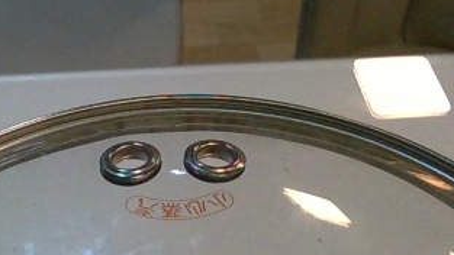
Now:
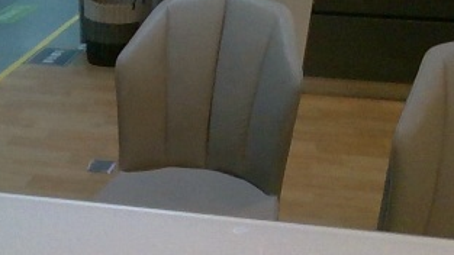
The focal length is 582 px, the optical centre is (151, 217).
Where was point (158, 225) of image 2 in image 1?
[21, 95]
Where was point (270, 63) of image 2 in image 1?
out of view
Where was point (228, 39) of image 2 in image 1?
out of view
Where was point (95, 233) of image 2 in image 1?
out of view
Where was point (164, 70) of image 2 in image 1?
out of view
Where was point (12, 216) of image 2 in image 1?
out of view
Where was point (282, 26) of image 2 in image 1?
out of view
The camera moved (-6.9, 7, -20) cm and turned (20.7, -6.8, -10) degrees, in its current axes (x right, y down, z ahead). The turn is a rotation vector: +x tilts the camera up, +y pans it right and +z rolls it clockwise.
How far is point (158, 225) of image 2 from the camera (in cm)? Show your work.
In image 1: (21, 95)
Lens distortion: small
With the camera's turn undone = (21, 95) rotated by (-20.7, 6.8, 10) degrees = (98, 293)
Disparity in y = 293 - 225 = 68 px
Pixels from centre = 293 - 217 = 76 px
Depth = (focal length · move down - pixels from centre · move ahead) / disparity = (582 · 7 - 76 · (-20)) / 68 = (4074 - (-1520)) / 68 = 5594 / 68 = 82.3 cm
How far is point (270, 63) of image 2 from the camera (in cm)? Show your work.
In image 1: out of view, so can't triangulate
Depth ≈ 124.4 cm
